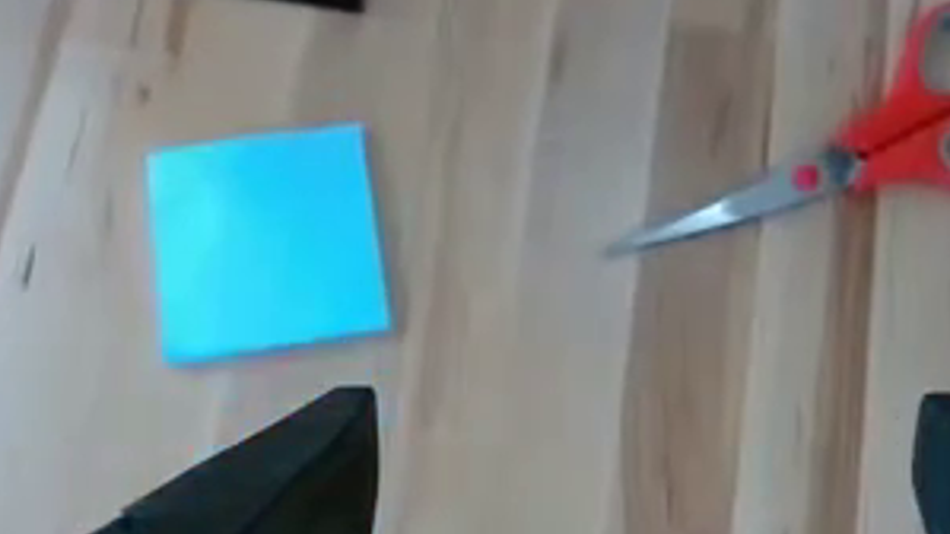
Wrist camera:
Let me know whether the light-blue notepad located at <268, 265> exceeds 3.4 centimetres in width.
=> Yes
